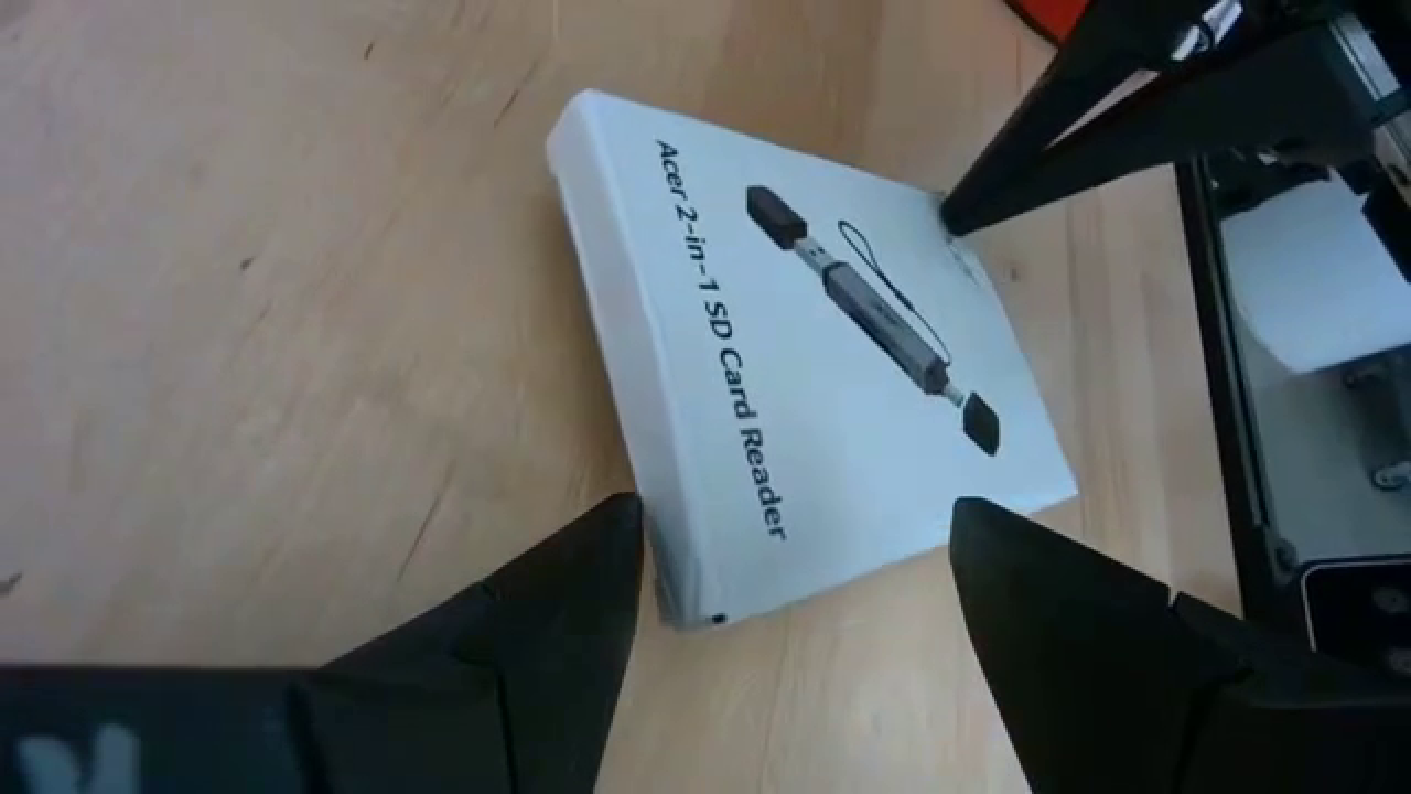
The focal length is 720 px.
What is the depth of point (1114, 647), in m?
0.067
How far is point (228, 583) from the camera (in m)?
0.091
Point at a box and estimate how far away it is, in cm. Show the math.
Pixel: (825, 393)
Edges: (767, 145), (874, 571)
Span in the image = √((874 − 767)² + (571 − 145)²) = 439 px
True span ≈ 8.6 cm
Distance from the camera = focal length × true span ÷ span in the image = 720 × 8.6 ÷ 439 = 14.1 cm
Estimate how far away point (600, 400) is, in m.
0.130
